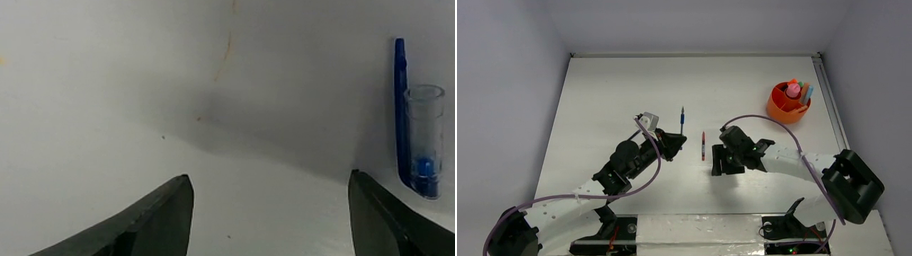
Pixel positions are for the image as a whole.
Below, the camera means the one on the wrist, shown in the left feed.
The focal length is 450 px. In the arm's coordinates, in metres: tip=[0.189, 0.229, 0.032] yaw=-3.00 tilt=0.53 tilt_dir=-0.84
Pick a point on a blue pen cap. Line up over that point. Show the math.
Blue pen cap: at (418, 124)
Where the gripper would land: (279, 169)
Offset right in the picture ≈ 0.044 m
Offset up in the picture ≈ 0.026 m
Picture right, in the arm's axes = (cos(yaw), sin(yaw)) = (cos(-3.00), sin(-3.00)) = (-0.990, -0.141)
Picture up, in the arm's axes = (-sin(yaw), cos(yaw)) = (0.141, -0.990)
Move = offset right × picture right + offset up × picture up = 0.044 × (-0.990, -0.141) + 0.026 × (0.141, -0.990) = (-0.040, -0.032) m
Target = tip + move = (0.189, 0.229) + (-0.040, -0.032) = (0.149, 0.197) m
Length of the move = √((-0.040)² + (-0.032)²) = 0.051 m
Lined up already (within 0.02 m)? 0.051 ≥ 0.02, so no
